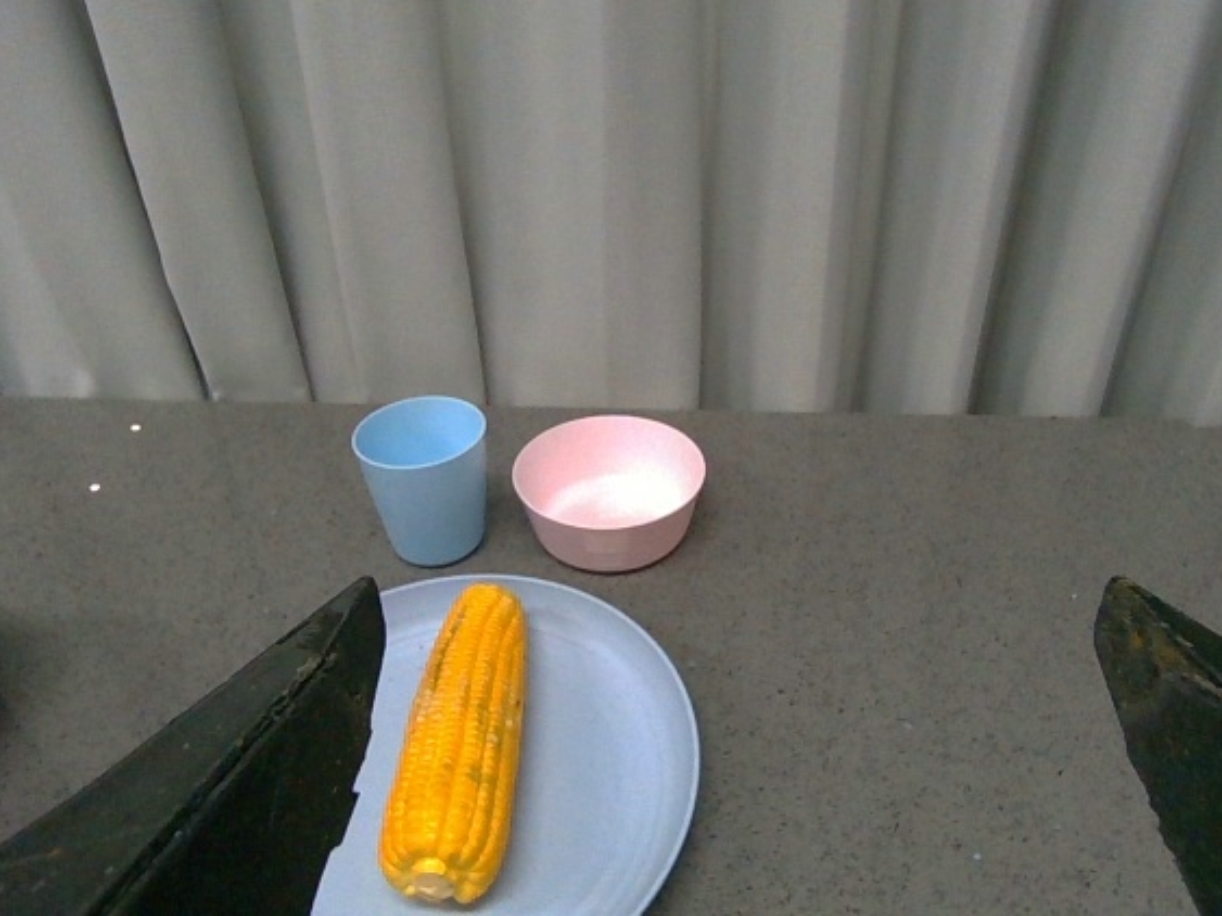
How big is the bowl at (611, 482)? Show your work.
True size ≈ 11.2 cm
Edges: (517, 493), (697, 493)
Size in pixels = 697 - 517 = 180 px
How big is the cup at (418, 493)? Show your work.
True size ≈ 10.2 cm
Edges: (418, 398), (418, 565)
Size in pixels = 565 - 398 = 167 px
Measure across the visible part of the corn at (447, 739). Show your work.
True size ≈ 4.7 cm
Edges: (407, 731), (517, 755)
Size in pixels = √((517 - 407)² + (755 - 731)²) = 113 px
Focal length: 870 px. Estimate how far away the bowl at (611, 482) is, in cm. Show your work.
Depth = focal length · true size / size in pixels = 870 · 11.2 / 180 = 54.1 cm
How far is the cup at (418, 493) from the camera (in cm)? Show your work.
Depth = focal length · true size / size in pixels = 870 · 10.2 / 167 = 53.1 cm
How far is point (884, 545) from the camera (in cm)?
54.0
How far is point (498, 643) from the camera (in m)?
0.415
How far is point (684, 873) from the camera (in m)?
0.359
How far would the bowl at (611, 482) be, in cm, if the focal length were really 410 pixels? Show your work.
Depth = focal length · true size / size in pixels = 410 · 11.2 / 180 = 25.5 cm
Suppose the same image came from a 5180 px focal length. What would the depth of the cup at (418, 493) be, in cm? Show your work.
Depth = focal length · true size / size in pixels = 5180 · 10.2 / 167 = 316.4 cm
